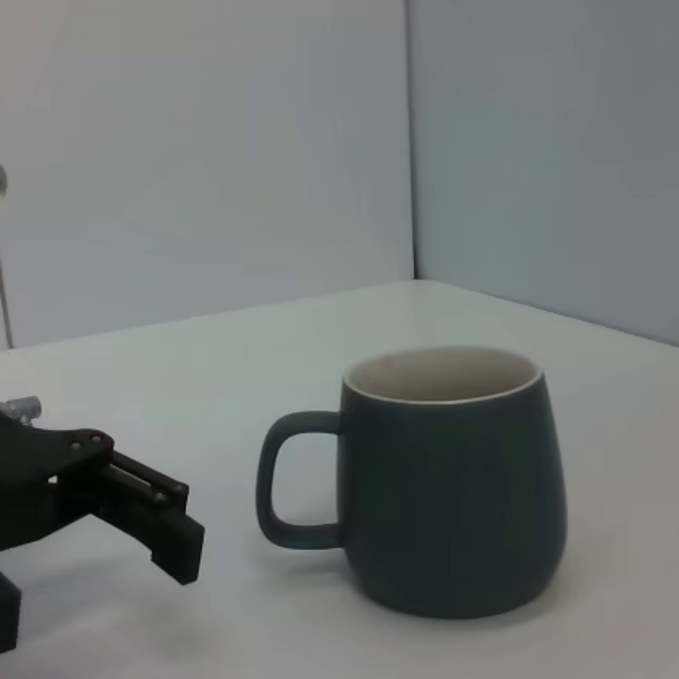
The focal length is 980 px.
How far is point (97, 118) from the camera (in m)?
0.82
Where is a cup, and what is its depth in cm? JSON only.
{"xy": [450, 529], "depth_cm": 36.3}
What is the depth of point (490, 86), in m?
0.83
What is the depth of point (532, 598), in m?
0.38
